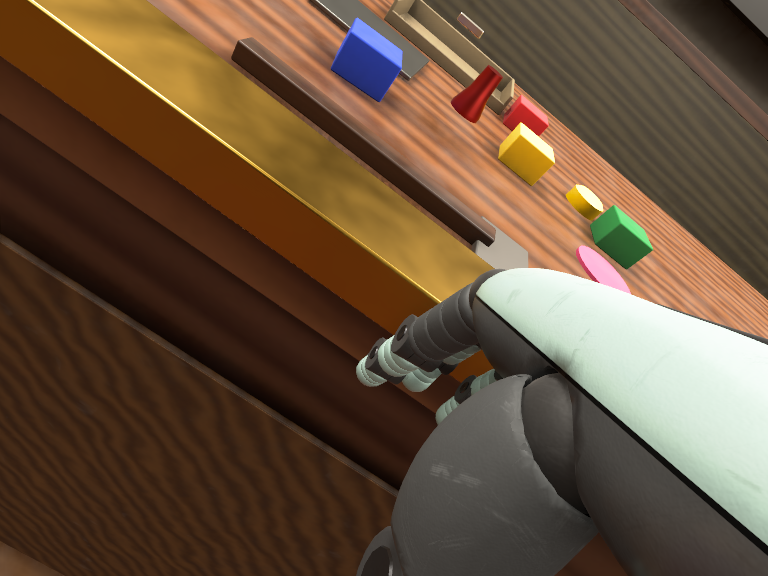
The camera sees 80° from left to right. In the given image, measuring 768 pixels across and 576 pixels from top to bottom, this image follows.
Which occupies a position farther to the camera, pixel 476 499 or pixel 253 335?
pixel 253 335

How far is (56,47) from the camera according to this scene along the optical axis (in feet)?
0.660

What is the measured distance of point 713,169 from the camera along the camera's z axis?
2.052 meters

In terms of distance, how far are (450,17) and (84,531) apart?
6.983 feet

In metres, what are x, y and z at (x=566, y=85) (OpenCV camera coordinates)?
(0.796, -0.883, 2.012)

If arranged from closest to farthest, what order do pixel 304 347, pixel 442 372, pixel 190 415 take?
pixel 442 372 < pixel 304 347 < pixel 190 415

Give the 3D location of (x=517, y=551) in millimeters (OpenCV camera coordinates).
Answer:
(21, 41, 71)

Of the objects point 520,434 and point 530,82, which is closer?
point 520,434

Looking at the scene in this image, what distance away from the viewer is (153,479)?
0.480m

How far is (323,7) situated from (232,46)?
9.07 inches

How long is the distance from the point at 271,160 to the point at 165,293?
0.580 ft

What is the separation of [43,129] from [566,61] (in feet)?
7.007

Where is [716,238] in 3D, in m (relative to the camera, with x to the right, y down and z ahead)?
(1.592, -0.237, 2.210)

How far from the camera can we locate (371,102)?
44.5 cm

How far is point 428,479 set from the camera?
7.9 centimetres

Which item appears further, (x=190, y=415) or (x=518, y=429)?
(x=190, y=415)

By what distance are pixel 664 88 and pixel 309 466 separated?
7.236ft

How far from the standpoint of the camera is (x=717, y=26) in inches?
70.53

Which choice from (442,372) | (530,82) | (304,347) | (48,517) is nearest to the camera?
(442,372)

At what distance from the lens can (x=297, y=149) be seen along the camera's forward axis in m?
0.240

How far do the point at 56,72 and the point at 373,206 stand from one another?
0.157 metres

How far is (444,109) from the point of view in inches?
22.58

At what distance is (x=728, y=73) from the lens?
6.114 ft
